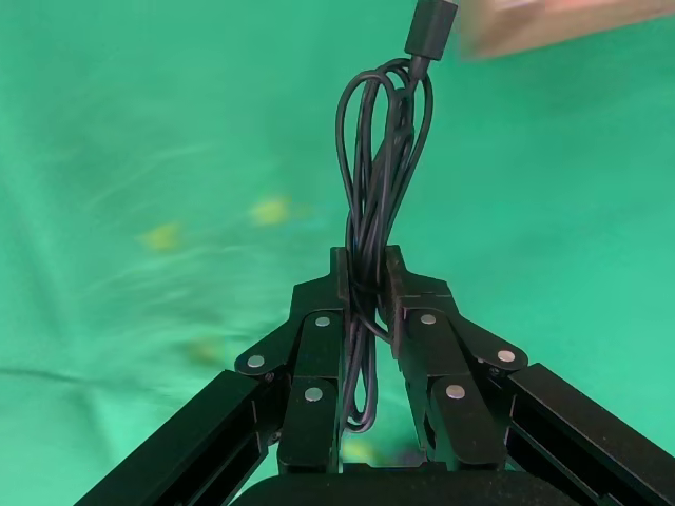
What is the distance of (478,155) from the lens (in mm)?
227

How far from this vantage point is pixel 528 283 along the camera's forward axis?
0.234 metres

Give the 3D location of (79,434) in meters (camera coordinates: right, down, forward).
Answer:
(-0.119, 0.084, 0.209)

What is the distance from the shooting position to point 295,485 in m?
0.065

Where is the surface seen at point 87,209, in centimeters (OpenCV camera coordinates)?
(-11.2, -1.9, 20.4)

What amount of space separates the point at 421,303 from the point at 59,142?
6.91 inches

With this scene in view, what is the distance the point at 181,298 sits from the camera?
8.33 inches

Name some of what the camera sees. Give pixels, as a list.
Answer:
- thin looped cord (383,136)

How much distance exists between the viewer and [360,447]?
226 millimetres

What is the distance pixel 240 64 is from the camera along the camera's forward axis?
210 millimetres

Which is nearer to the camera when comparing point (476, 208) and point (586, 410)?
point (586, 410)

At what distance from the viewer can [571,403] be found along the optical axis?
3.42 inches

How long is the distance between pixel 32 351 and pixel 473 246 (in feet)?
0.694

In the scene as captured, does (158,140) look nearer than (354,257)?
No

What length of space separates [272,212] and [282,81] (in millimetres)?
60

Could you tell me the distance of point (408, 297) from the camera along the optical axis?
125 millimetres

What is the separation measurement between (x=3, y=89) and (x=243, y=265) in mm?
127

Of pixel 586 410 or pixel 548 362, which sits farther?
pixel 548 362
